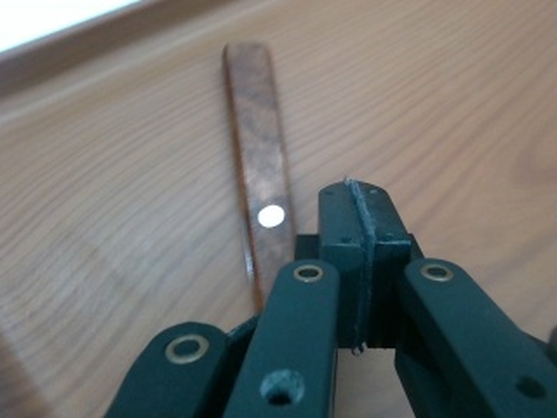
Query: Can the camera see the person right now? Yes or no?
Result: No.
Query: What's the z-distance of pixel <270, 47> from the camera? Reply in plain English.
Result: Pixel <270, 47> has a depth from the camera of 13.6 cm.
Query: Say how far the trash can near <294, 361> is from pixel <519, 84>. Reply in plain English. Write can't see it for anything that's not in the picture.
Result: can't see it
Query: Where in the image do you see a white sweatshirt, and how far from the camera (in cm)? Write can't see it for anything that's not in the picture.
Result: can't see it
